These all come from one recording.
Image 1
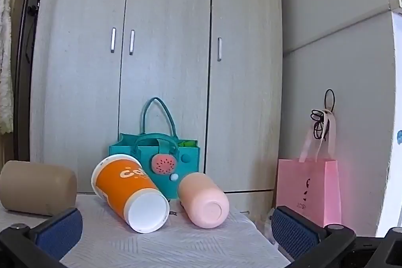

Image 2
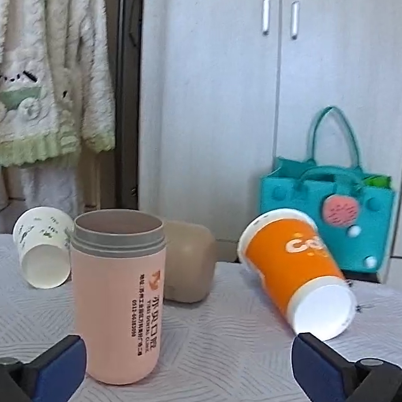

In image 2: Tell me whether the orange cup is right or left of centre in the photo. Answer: Right.
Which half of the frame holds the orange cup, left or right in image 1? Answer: Left.
